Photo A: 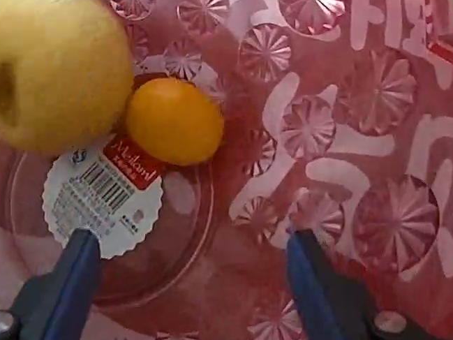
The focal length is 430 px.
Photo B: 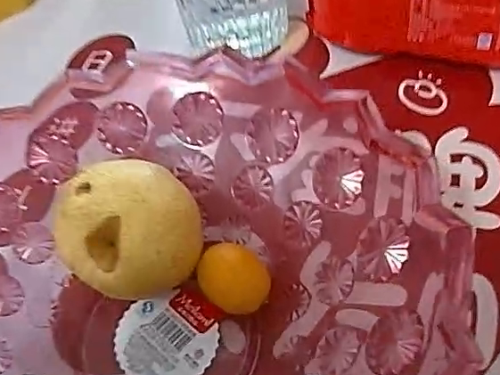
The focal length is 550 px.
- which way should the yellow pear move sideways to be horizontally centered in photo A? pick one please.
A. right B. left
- A.
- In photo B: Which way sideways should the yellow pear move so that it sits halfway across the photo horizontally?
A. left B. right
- B.
